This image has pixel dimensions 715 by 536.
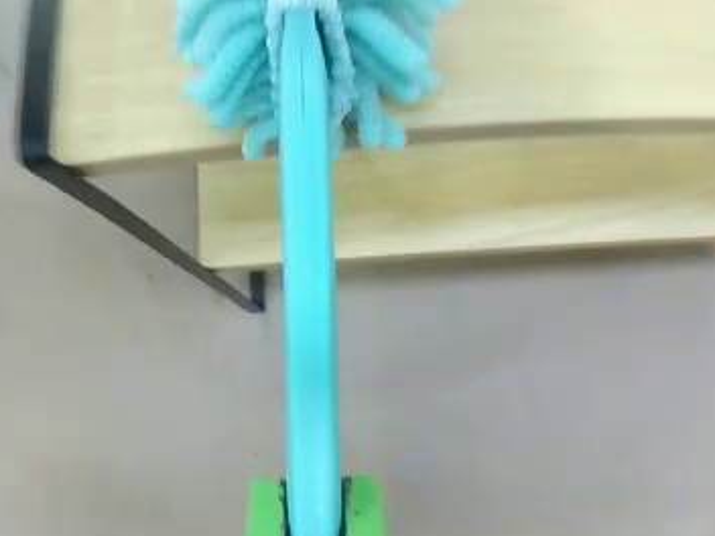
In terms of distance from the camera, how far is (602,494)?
0.52 meters

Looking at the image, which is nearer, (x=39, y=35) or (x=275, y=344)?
(x=39, y=35)

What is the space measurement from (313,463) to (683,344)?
489 millimetres

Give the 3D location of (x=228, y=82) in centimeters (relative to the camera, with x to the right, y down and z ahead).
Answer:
(-2.7, -4.0, 15.3)

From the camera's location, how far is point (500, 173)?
400 mm

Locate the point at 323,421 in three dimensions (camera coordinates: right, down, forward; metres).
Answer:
(-0.006, 0.027, 0.127)

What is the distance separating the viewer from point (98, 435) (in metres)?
0.54

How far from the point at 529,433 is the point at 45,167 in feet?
1.38

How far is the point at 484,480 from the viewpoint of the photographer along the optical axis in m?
0.53

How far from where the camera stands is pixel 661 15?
218mm

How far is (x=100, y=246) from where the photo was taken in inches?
22.46

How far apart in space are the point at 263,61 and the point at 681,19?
14.8 centimetres

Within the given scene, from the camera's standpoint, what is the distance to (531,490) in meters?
0.52

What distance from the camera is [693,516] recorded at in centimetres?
51.1

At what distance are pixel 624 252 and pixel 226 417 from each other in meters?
0.33

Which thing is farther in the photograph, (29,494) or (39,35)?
(29,494)

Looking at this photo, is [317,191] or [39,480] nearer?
[317,191]
